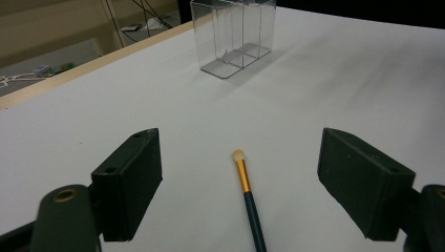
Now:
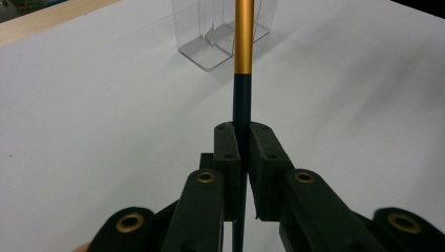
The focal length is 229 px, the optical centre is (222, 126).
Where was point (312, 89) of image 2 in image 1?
[311, 83]
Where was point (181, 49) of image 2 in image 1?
[202, 68]
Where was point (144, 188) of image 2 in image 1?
[182, 155]
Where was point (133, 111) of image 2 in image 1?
[169, 109]
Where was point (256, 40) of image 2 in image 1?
[261, 57]
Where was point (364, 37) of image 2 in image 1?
[351, 46]
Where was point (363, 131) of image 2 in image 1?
[359, 106]
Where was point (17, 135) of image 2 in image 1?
[85, 130]
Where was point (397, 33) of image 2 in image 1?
[380, 40]
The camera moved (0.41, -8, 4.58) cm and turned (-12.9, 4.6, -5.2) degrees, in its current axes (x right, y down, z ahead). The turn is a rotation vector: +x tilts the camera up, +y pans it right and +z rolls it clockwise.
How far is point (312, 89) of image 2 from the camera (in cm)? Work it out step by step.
Same point in image 1: (311, 83)
Lens distortion: small
Without the rotation = (311, 83) rotated by (12.9, -4.6, 5.2) degrees = (301, 37)
Parallax in y = 37 − 89 = -52 px
Pixels from centre = 37 − 126 = -89 px
Depth = (focal length × move down − pixels from centre × move ahead) / parallax = (229 × (-8) − (-89) × 4.58) / (-52) = (-1832 − (-407.62)) / (-52) = -1424.38 / (-52) = 27.4 cm
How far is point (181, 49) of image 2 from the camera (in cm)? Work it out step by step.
Same point in image 1: (202, 68)
Lens distortion: small
Without the rotation = (202, 68) rotated by (12.9, -4.6, 5.2) degrees = (189, 5)
Parallax in y = 5 − 49 = -44 px
Pixels from centre = 5 − 126 = -121 px
Depth = (focal length × move down − pixels from centre × move ahead) / parallax = (229 × (-8) − (-121) × 4.58) / (-44) = (-1832 − (-554.18)) / (-44) = -1277.82 / (-44) = 29.0 cm
